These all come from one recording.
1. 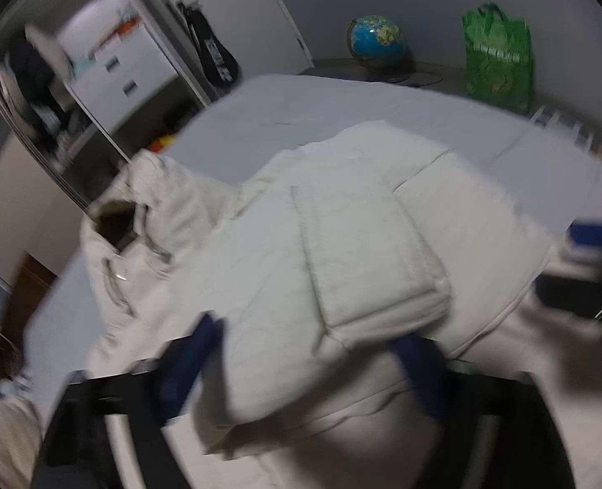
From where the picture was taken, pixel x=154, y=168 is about 0.261m away.
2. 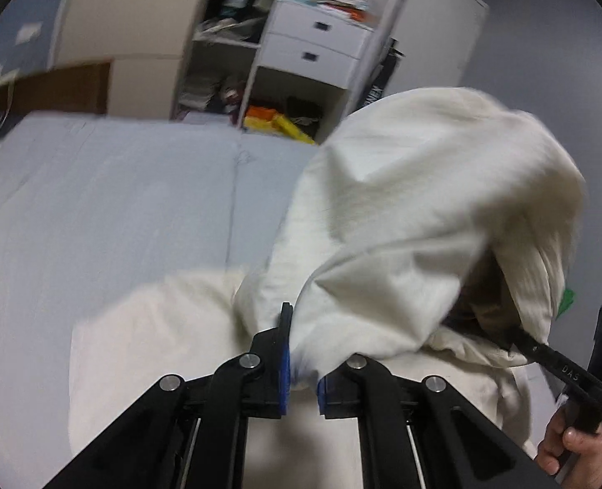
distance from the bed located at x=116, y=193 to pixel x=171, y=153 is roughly 0.188m
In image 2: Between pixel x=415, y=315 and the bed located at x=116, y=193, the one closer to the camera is pixel x=415, y=315.
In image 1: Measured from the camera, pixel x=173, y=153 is 0.615m away.
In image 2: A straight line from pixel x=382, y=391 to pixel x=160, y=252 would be 0.324m long.
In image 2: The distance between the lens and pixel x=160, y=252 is 0.306m.
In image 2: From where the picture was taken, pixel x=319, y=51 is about 1.028m away.
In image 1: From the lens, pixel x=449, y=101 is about 0.285m away.
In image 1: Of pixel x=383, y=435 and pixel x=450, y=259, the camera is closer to pixel x=383, y=435.
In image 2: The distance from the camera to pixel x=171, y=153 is 0.505m.
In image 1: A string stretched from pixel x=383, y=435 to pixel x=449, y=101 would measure 0.396m.
